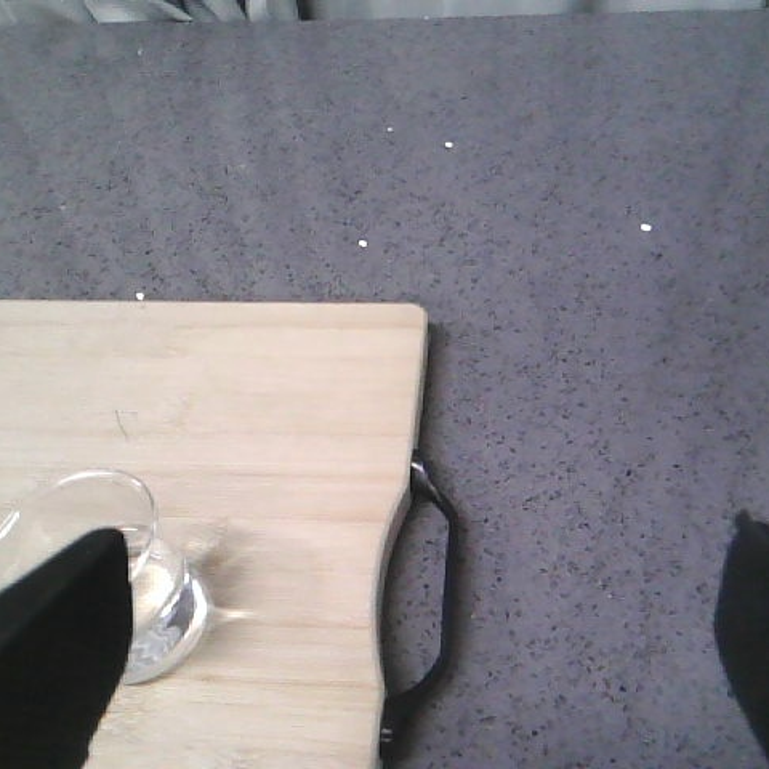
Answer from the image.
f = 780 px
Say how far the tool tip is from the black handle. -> about 6.3 in
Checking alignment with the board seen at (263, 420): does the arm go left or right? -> left
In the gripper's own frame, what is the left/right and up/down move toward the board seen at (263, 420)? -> 2.8 in to the left, 2.6 in down
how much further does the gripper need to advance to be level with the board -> about 8.0 in
